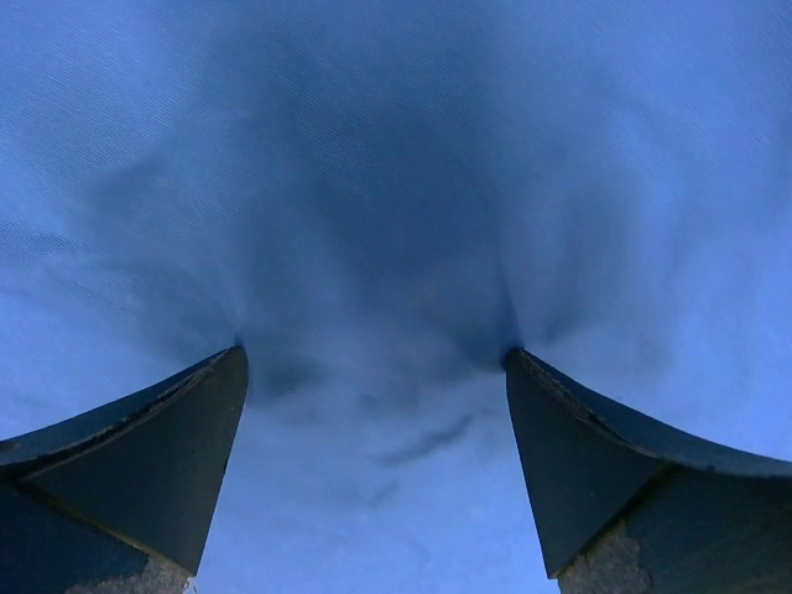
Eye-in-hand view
How far is the cloth at [396, 186] from my fingertips?
5.3cm
